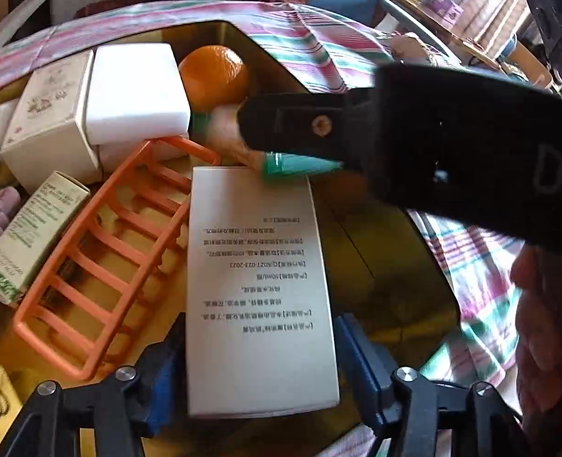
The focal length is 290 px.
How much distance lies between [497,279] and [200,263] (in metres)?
0.245

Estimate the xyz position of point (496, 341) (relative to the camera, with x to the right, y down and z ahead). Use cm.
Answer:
(18.1, 9.0, 17.2)

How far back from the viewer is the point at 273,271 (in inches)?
3.87

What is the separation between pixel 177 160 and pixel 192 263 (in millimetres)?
102

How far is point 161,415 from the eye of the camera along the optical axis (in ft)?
0.212

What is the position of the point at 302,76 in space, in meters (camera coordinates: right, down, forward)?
(0.022, -0.149, 0.250)

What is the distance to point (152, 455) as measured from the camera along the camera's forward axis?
0.313ft

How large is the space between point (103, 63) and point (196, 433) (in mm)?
223

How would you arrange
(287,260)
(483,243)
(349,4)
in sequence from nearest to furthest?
(287,260) → (483,243) → (349,4)

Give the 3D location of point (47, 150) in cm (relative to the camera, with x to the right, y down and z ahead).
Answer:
(-12.0, -4.3, 10.7)

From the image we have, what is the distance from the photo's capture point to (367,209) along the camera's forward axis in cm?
14.7

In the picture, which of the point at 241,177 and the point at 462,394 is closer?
the point at 462,394

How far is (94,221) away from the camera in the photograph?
4.89 inches

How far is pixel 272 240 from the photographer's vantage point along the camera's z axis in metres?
0.104

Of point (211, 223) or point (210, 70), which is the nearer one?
point (211, 223)

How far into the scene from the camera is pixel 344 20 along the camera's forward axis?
0.366 meters

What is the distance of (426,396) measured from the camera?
6.1 cm

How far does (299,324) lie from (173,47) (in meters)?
0.218

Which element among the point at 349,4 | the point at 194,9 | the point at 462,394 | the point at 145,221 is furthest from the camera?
the point at 349,4

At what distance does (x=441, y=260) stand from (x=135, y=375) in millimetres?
198

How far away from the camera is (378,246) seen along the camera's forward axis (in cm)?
14.8

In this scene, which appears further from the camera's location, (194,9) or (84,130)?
(194,9)

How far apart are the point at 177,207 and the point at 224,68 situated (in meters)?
0.095
